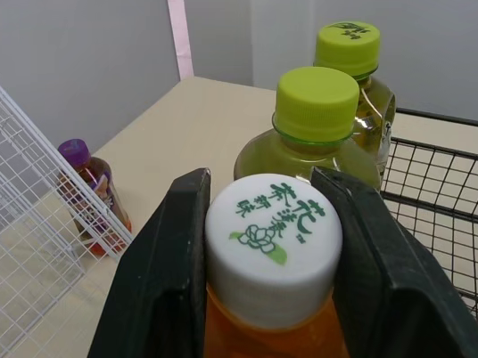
1. Nudging the green-capped bottle at pixel <316, 97> so it sits further from the image's vertical centre line means moving it which way, right or left?
right
2. If the robot turned its wrist camera as little as possible so that the green-capped bottle at pixel <316, 97> just slipped out of view, would it turn right or left?
left
3. If two balls were rolled at equal speed straight from the camera, one to the white cap at pixel <275, 238> and one to the green-capped bottle at pixel <316, 97>, which object would be hit later, the green-capped bottle at pixel <316, 97> or the white cap at pixel <275, 238>?
the green-capped bottle
4. If the camera may only move in a straight line, which of the white cap at pixel <275, 238> or the green-capped bottle at pixel <316, 97> is the longer trip to bump?
the green-capped bottle
5. If paint floods the photo upward from the bottom, does the green-capped bottle at pixel <316, 97> stay clear of it longer than the white cap at pixel <275, 238>?
yes
